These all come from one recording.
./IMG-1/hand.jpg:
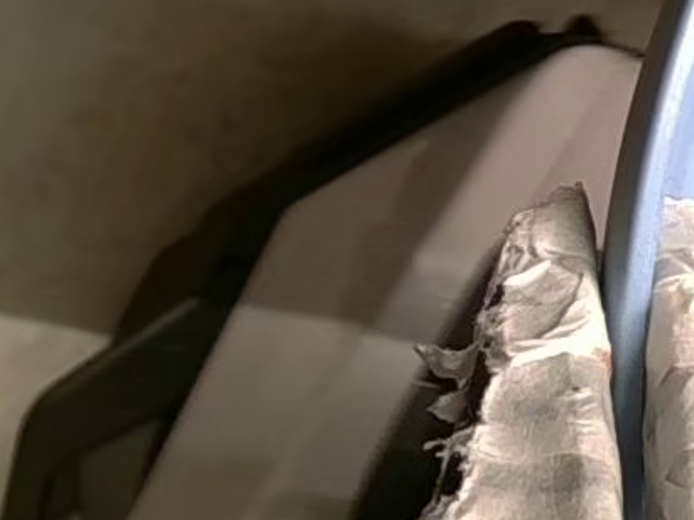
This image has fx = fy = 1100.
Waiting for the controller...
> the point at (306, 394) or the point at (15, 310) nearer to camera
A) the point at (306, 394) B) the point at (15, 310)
A
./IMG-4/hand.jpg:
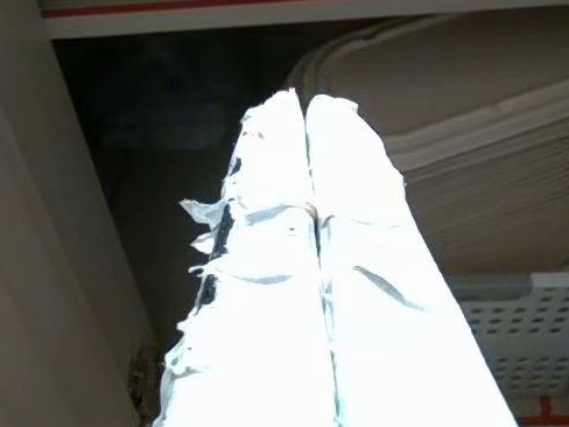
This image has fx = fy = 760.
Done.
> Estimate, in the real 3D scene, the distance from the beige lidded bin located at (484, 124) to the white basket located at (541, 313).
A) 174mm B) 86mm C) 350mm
A
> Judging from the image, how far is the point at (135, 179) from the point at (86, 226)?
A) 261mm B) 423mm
B
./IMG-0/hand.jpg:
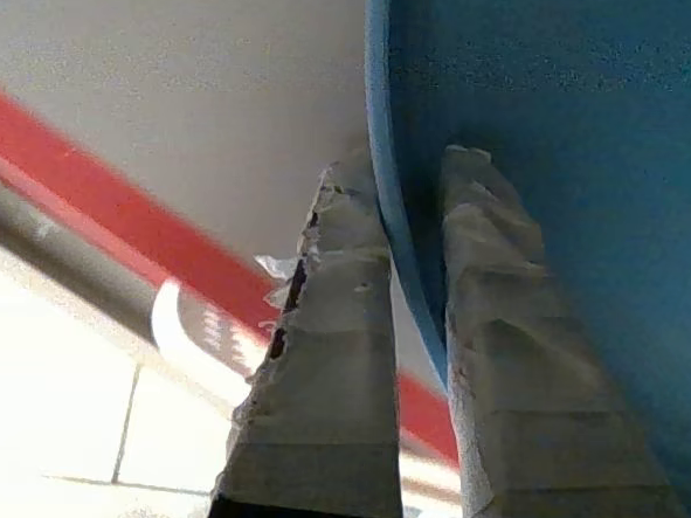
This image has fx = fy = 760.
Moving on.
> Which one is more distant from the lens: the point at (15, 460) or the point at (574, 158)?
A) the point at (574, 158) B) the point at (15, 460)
B
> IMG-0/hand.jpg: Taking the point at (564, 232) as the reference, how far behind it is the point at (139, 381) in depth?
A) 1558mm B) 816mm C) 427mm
C
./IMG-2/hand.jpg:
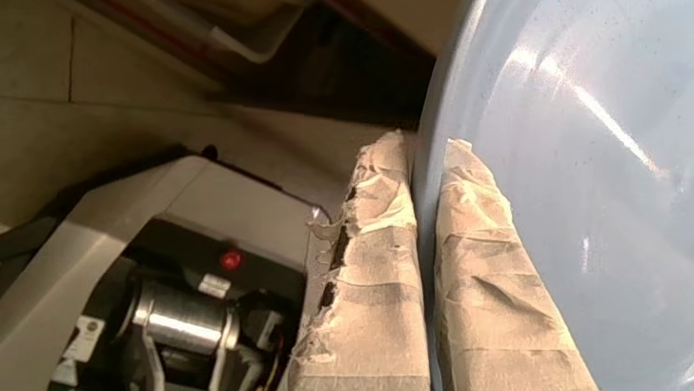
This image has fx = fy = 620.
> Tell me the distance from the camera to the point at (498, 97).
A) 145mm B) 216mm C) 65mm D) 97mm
A
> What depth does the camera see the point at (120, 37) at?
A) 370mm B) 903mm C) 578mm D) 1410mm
B
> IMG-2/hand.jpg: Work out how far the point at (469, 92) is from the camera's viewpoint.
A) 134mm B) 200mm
A
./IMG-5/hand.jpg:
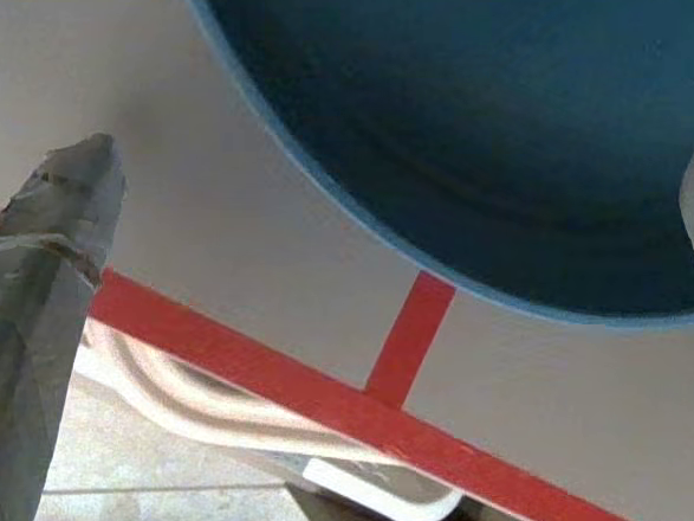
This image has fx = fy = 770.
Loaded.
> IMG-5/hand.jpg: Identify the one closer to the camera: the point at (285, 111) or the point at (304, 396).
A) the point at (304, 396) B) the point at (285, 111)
B
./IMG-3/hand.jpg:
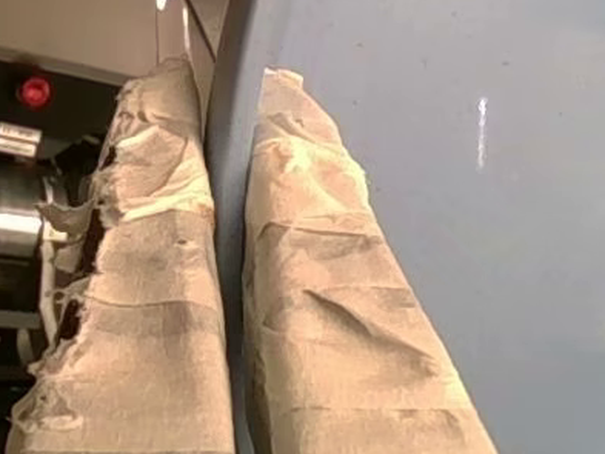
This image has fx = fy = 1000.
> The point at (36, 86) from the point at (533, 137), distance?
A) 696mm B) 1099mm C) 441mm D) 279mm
A
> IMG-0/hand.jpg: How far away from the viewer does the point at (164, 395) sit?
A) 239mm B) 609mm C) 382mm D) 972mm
B
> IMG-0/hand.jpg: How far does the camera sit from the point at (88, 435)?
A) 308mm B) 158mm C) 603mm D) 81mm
C
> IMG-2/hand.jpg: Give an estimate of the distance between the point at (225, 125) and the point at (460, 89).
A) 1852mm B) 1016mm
B
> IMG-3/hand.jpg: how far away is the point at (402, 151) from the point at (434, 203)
11mm
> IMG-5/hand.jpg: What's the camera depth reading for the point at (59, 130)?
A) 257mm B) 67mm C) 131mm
C
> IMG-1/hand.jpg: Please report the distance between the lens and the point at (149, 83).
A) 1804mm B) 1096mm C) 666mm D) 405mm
C
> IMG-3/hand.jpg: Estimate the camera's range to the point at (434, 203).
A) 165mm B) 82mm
A
